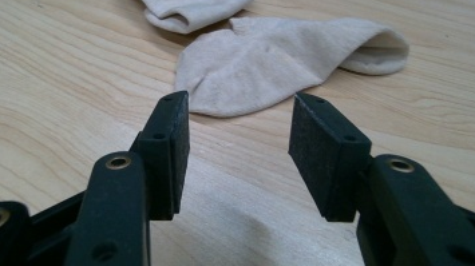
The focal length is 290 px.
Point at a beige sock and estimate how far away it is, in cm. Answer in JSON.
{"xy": [246, 64], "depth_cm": 17.9}
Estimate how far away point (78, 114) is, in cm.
16.0
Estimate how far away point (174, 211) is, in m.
0.079
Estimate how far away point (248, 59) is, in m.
0.182
